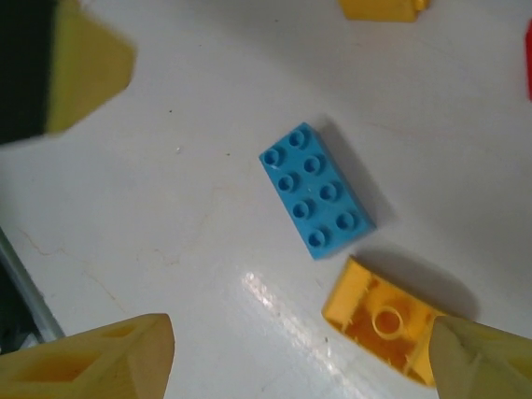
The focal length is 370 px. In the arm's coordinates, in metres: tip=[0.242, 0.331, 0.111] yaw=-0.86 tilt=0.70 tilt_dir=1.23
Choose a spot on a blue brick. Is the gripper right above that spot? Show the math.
Blue brick: pixel (317, 189)
Going straight down, the gripper lands at: (366, 298)
Error right in the image ~ -0.023 m
Error up in the image ~ 0.051 m
Image right, in the arm's axes = (cos(yaw), sin(yaw)) = (cos(-0.86), sin(-0.86)) = (0.652, -0.758)
Image up, in the arm's axes = (-sin(yaw), cos(yaw)) = (0.758, 0.652)
Move = error right * image right + error up * image up = -0.023 * (0.652, -0.758) + 0.051 * (0.758, 0.652) = (0.024, 0.051) m
Target = tip + move = (0.242, 0.331) + (0.024, 0.051) = (0.266, 0.382) m
Distance to move = sqrt(0.024**2 + 0.051**2) = 0.056 m
Lined up (within 0.02 m)? 0.056 >= 0.02, so no
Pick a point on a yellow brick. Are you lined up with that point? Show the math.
Yellow brick: pixel (388, 319)
Going straight down, the gripper lands at: (366, 298)
Error right in the image ~ 0.009 m
Error up in the image ~ -0.008 m
Image right, in the arm's axes = (cos(yaw), sin(yaw)) = (cos(-0.86), sin(-0.86)) = (0.652, -0.758)
Image up, in the arm's axes = (-sin(yaw), cos(yaw)) = (0.758, 0.652)
Move = error right * image right + error up * image up = 0.009 * (0.652, -0.758) + (-0.008) * (0.758, 0.652) = (0.000, -0.012) m
Target = tip + move = (0.242, 0.331) + (0.000, -0.012) = (0.242, 0.319) m
Distance to move = sqrt(0.000**2 + (-0.012)**2) = 0.012 m
Lined up (within 0.02 m)? 0.012 < 0.02, so yes
